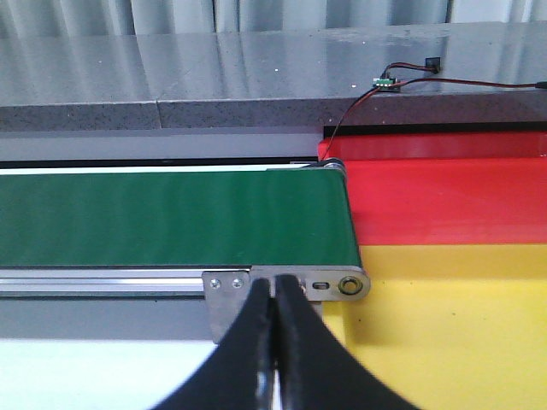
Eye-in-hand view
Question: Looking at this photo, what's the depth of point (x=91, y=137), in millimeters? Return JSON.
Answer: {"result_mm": 609}

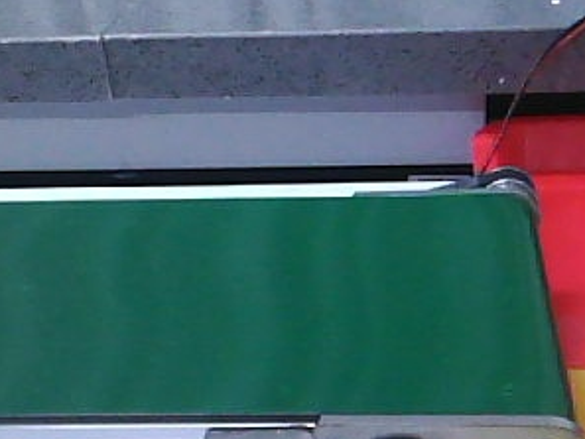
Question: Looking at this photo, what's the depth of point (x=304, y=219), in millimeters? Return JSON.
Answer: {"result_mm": 404}

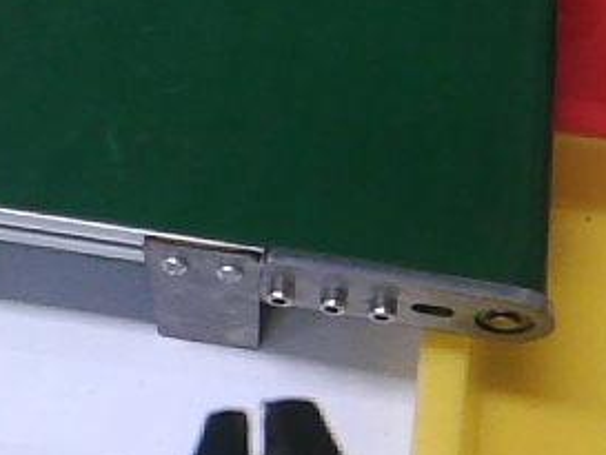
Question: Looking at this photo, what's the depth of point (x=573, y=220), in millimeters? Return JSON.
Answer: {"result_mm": 386}

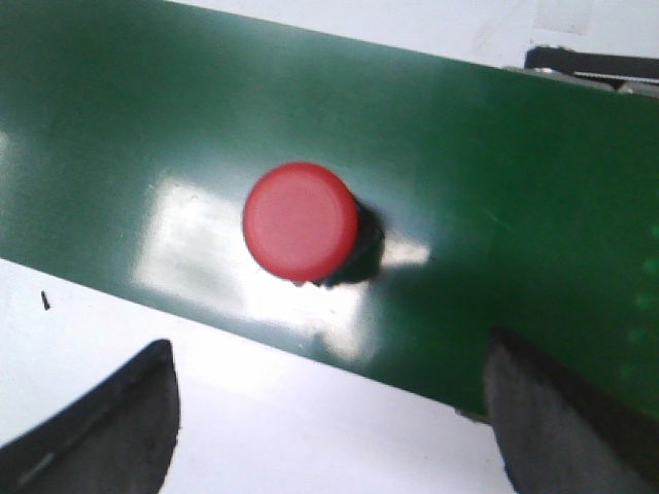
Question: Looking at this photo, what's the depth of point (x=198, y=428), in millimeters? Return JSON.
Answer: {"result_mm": 312}

